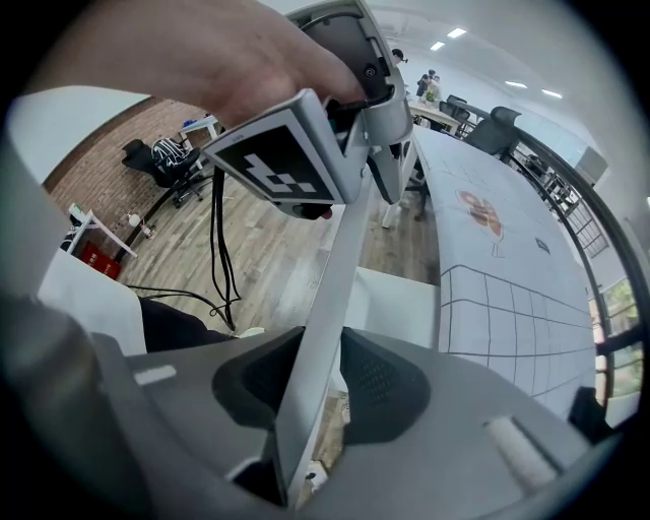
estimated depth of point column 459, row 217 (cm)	24.1
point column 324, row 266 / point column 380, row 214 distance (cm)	71.2
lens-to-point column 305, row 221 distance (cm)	128.9
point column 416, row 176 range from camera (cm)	121.4
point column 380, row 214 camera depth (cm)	131.1
